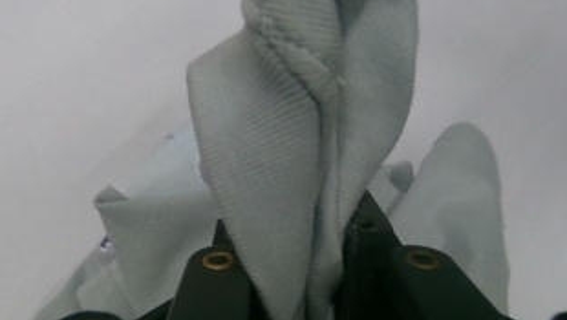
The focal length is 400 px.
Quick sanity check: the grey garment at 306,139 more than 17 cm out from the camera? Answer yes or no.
No
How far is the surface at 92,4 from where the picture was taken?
26.5 cm
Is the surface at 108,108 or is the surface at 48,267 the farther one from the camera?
The surface at 108,108
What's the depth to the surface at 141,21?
26.2 cm
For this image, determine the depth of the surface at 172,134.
22.8 cm
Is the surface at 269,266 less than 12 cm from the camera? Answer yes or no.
Yes
